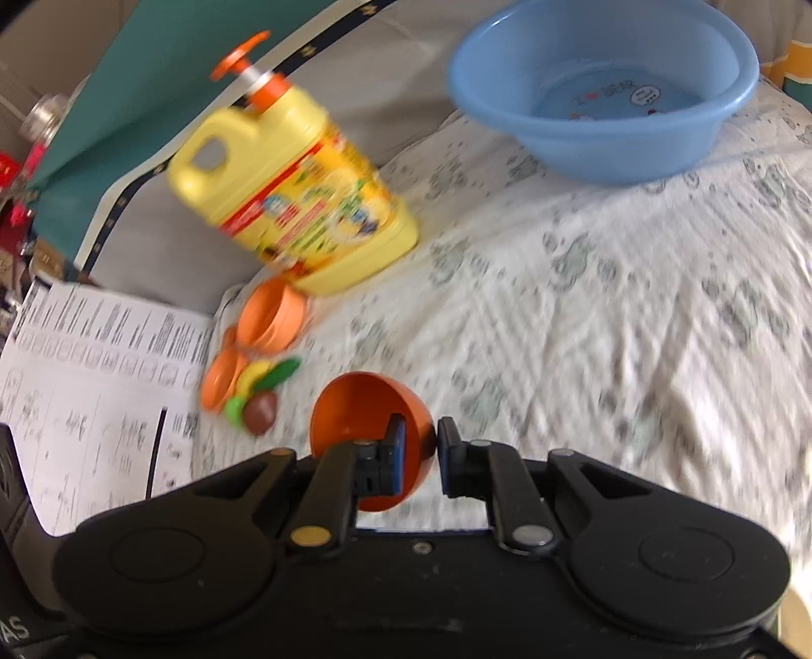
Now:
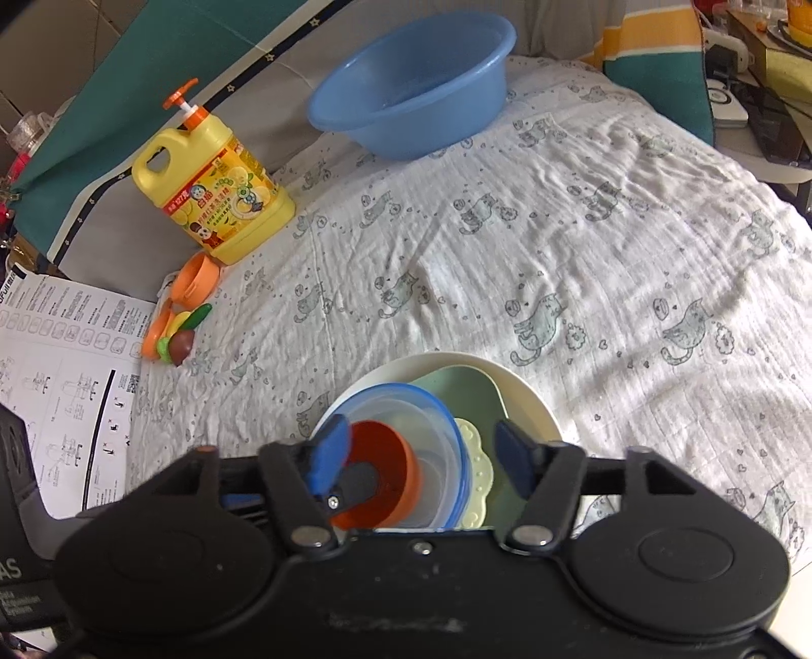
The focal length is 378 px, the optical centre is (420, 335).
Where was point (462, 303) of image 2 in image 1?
[736, 467]
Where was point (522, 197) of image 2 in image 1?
[790, 300]
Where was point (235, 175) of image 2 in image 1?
[336, 182]
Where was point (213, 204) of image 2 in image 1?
[300, 224]
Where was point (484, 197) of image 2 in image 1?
[743, 285]
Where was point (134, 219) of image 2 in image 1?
[179, 222]
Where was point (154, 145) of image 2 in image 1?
[202, 133]
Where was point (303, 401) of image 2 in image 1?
hidden
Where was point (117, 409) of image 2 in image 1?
[173, 459]
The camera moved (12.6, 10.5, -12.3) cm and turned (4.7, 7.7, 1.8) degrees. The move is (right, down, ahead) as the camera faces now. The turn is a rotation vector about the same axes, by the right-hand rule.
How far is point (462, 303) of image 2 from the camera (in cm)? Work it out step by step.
Same point in image 1: (736, 467)
Lens distortion: too large to triangulate
Depth ≈ 28.3 cm
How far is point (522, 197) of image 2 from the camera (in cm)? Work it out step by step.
Same point in image 1: (790, 300)
Lens distortion: too large to triangulate
Depth ≈ 30.8 cm
